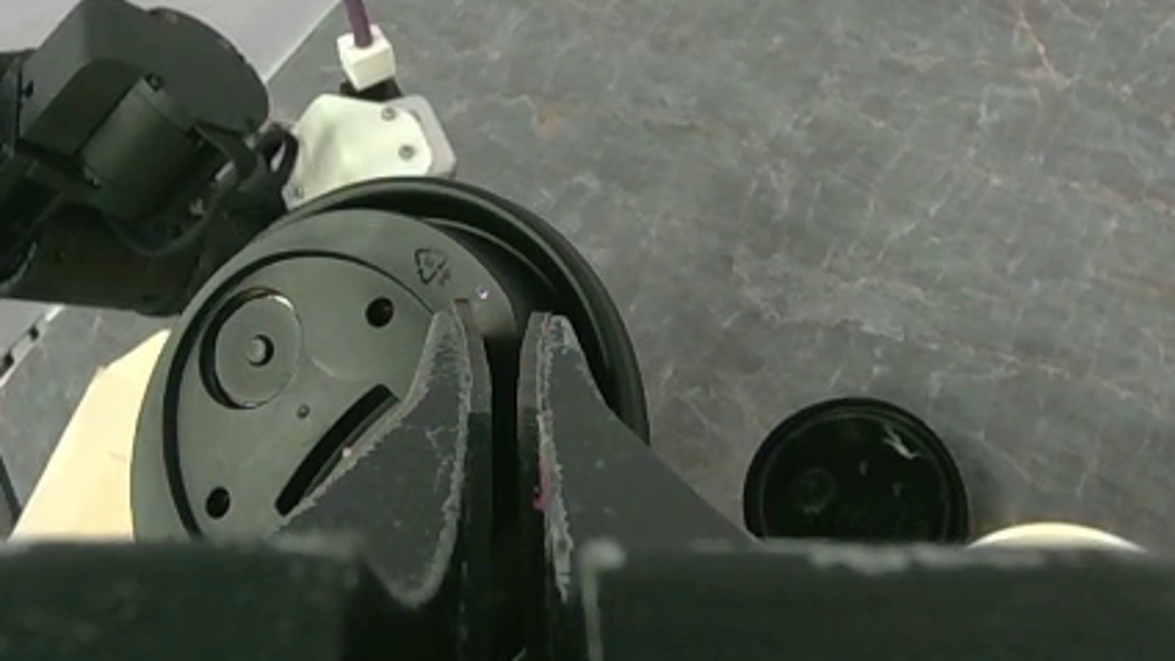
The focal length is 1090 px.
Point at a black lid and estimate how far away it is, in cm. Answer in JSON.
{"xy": [850, 471], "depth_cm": 46.7}
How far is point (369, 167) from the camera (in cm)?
42.2
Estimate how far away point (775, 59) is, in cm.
61.5
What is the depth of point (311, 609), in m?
0.037
